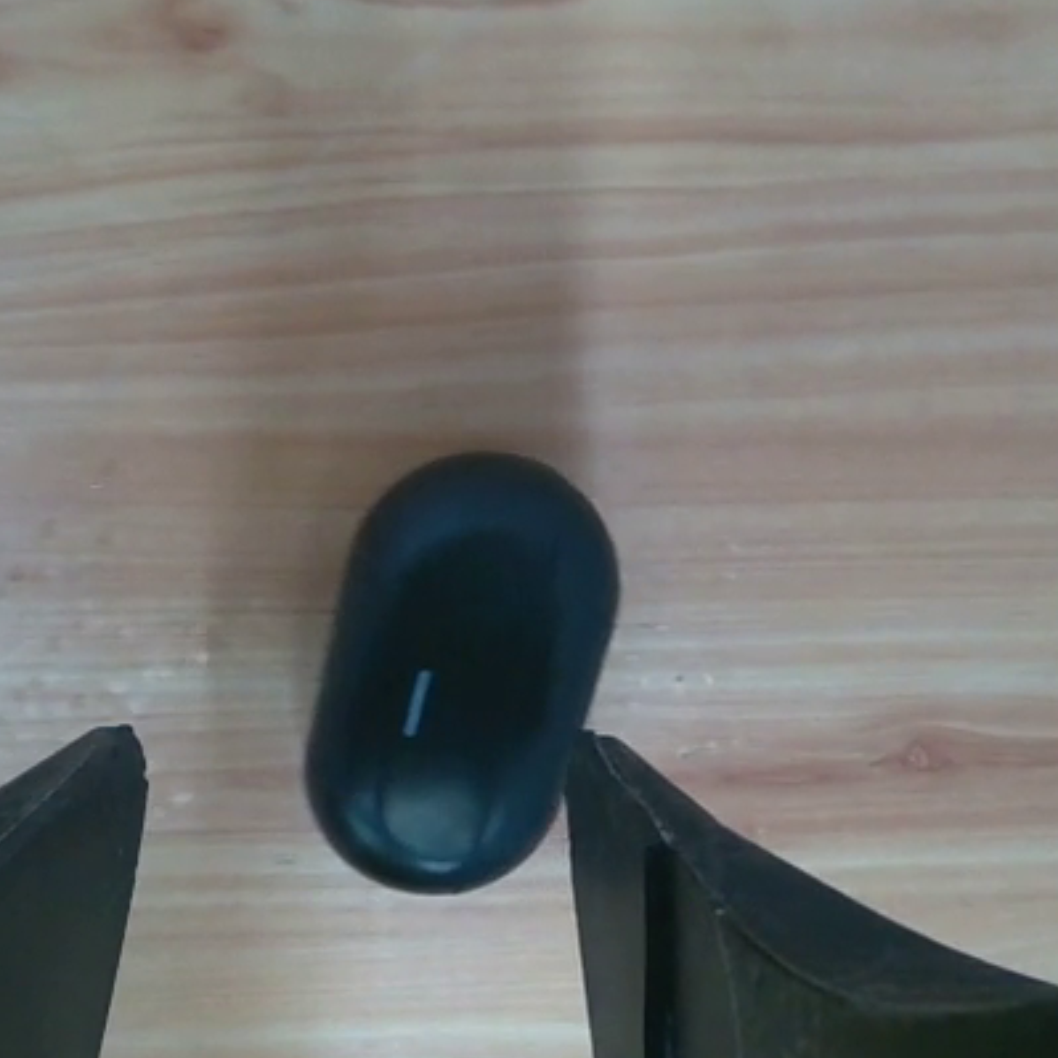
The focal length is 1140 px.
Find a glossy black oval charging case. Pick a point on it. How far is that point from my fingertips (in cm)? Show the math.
Where the fingertips would meet: at (340, 757), depth: about 14.9 cm
Glossy black oval charging case: at (478, 579), depth: about 15.4 cm
Ahead = object depth - fingertip depth = 15.4 - 14.9 = 0.5 cm
Right of the fingertips: about 1.8 cm
Down from the fingertips: about -2.3 cm
Straight-line distance = sqrt(ahead^2 + right^2 + down^2) = sqrt(0.5^2 + 1.8^2 + (-2.3)^2) = 3.0 cm
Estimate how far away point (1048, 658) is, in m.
0.189
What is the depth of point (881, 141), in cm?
16.1
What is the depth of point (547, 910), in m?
0.197
